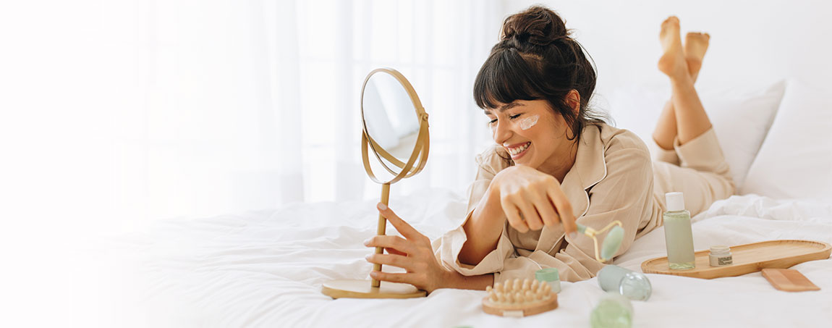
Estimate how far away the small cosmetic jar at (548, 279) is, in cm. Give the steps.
Edge pixels: (534, 272), (561, 291)
Physical span across the view: about 5.0 cm
Apparent span = sqrt((561 - 534)^2 + (291 - 272)^2) = 33 px
Focal length: about 610 px
Distance from the camera = focal length * physical span / apparent span = 610 * 5.0 / 33 = 92.4 cm
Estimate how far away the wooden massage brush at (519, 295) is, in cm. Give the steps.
Edge pixels: (482, 299), (557, 299)
Physical span across the view: about 10.3 cm
Apparent span = 557 - 482 = 75 px
Distance from the camera = focal length * physical span / apparent span = 610 * 10.3 / 75 = 83.8 cm
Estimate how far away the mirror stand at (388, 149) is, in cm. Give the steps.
Edge pixels: (379, 67), (373, 298)
Physical span across the view: about 39.7 cm
Apparent span = sqrt((379 - 373)^2 + (298 - 67)^2) = 231 px
Distance from the camera = focal length * physical span / apparent span = 610 * 39.7 / 231 = 104.8 cm
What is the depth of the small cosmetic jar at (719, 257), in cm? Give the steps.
Edge pixels: (708, 256), (733, 256)
Physical span across the view: about 4.2 cm
Apparent span = 733 - 708 = 25 px
Distance from the camera = focal length * physical span / apparent span = 610 * 4.2 / 25 = 102.5 cm
